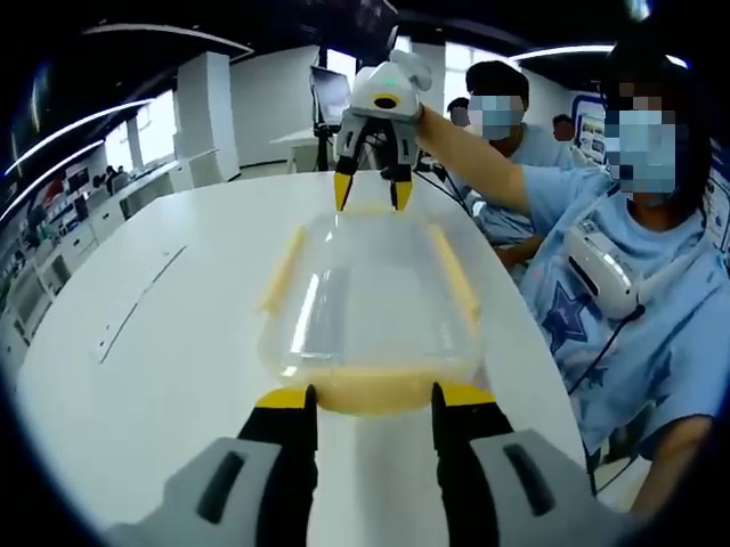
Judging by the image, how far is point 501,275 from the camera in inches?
11.86

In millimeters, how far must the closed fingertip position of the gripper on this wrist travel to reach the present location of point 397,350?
83

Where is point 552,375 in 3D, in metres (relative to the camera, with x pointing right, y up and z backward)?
(0.183, -0.104, -0.174)

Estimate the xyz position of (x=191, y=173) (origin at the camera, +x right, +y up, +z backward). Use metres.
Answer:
(-2.261, 1.239, -2.201)

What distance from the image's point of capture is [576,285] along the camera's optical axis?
0.837 ft

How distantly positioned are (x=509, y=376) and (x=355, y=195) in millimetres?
471

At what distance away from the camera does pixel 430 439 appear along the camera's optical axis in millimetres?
146

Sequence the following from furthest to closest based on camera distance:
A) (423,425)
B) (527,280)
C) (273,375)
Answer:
(527,280) > (273,375) > (423,425)

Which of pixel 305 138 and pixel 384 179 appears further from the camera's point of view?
pixel 305 138

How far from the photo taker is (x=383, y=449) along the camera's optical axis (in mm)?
142

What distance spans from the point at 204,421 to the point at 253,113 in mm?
4955

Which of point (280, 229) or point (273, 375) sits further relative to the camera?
point (280, 229)

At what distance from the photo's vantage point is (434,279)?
0.265 meters

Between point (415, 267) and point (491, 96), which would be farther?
point (491, 96)

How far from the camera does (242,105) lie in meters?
3.254

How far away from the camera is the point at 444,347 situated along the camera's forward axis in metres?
0.199

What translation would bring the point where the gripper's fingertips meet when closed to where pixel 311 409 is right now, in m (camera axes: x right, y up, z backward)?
(-0.022, -0.006, 0.039)

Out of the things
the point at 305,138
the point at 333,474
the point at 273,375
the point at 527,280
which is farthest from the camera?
the point at 305,138

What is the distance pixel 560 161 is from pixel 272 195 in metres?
0.848

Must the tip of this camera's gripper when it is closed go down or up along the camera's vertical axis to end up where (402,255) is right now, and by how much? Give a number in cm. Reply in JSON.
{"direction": "up", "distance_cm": 7.1}

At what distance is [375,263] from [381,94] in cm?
19.7

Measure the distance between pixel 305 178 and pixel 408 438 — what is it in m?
0.697

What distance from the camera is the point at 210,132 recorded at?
106.96 inches

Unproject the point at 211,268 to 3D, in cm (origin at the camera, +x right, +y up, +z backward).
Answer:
(-24.9, 0.6, -31.7)

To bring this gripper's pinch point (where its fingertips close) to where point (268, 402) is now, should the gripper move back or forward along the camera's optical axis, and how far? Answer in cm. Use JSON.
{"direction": "back", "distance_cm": 4.1}

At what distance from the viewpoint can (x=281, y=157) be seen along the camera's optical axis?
4000 mm

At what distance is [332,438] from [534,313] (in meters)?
0.373
